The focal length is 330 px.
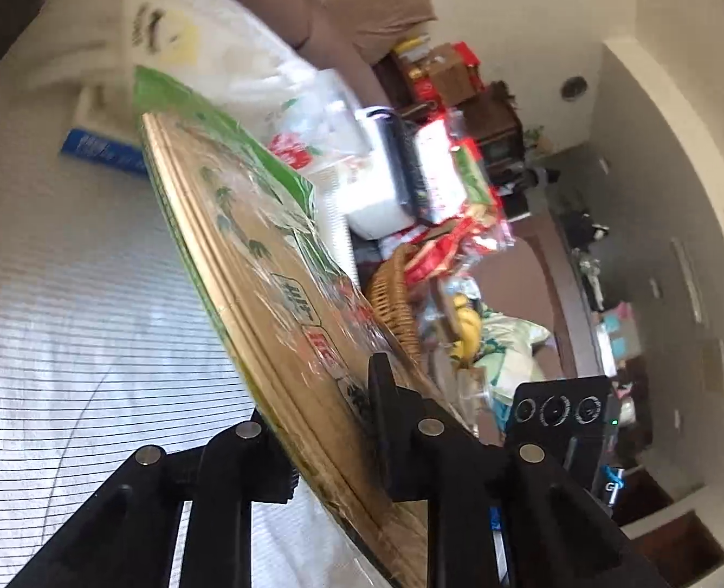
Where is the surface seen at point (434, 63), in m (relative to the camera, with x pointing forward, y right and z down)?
(1.718, 0.490, -1.447)

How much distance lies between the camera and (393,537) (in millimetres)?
75

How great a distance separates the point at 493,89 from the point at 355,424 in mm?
2763

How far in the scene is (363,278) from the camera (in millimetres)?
479

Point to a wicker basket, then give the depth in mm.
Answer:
(395, 303), 401 mm

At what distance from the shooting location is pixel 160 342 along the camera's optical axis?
170mm

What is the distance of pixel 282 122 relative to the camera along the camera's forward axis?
289 mm

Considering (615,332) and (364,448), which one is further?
(615,332)

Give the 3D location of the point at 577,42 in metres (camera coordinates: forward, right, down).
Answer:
(1.654, 1.780, -1.945)

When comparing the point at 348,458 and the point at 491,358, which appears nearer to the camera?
the point at 348,458

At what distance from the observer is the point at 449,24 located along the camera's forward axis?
5.009ft

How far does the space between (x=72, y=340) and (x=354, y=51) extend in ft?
4.834

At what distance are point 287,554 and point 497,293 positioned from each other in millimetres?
1714

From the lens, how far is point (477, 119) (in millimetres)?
2137

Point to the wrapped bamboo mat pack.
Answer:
(253, 276)

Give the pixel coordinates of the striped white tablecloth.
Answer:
[42, 309]

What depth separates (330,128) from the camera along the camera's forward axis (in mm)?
282

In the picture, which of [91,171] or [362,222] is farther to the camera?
[362,222]

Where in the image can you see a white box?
(378,183)

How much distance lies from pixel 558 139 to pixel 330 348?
406.7 cm

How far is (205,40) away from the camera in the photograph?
16.5 centimetres
